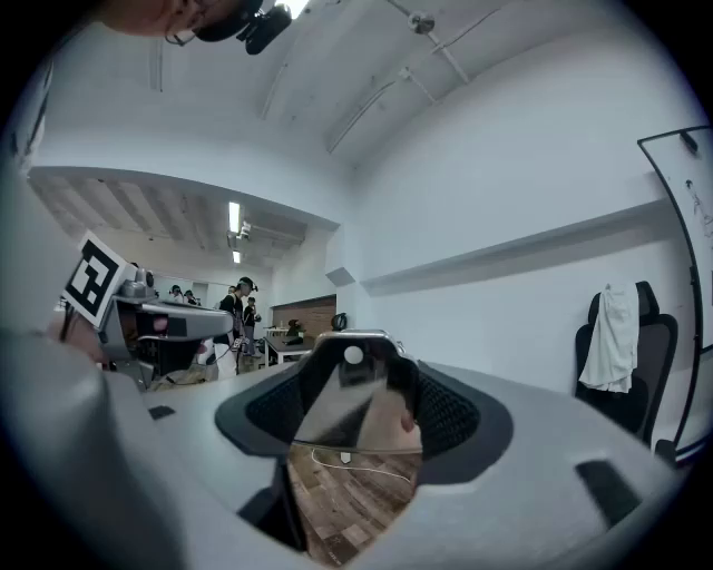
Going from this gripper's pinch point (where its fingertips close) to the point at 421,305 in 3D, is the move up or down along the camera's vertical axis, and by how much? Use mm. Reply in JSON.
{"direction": "down", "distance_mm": 142}

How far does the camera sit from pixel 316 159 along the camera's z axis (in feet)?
5.690

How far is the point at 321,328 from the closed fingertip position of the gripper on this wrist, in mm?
2596

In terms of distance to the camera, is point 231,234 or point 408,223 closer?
point 408,223

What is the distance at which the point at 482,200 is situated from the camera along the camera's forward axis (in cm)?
80.4

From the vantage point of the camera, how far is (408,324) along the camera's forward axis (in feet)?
4.403

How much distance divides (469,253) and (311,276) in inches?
98.00

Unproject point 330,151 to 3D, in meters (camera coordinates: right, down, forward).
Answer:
(-0.346, -1.652, 1.827)

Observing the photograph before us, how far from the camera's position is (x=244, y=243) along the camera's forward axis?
13.724 feet

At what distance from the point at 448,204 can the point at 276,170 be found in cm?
158.8

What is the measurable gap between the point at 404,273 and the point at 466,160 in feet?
3.177

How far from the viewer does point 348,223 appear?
71.47 inches

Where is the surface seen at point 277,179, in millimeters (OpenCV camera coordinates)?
(-779, -993, 1414)

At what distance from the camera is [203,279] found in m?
4.502

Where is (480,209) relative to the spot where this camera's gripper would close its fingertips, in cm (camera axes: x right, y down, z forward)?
(73.4, -47.3, 71.2)

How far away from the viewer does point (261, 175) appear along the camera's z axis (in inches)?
51.53

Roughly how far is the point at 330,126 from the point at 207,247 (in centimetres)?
553.4

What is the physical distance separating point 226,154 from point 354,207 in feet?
4.883

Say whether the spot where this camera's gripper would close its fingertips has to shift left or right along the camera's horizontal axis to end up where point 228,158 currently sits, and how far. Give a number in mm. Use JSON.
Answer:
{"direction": "left", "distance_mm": 1172}

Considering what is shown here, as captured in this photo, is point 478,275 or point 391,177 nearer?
point 478,275

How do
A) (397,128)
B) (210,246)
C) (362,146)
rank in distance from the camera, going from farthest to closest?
(210,246) > (362,146) > (397,128)

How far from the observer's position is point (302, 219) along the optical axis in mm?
1728

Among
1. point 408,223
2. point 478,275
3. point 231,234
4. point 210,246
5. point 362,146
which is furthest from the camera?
point 210,246

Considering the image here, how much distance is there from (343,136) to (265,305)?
579.9 cm

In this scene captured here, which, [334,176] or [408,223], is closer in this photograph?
[408,223]

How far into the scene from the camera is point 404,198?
4.353 feet

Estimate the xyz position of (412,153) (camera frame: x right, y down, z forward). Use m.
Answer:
(0.510, -1.182, 1.290)
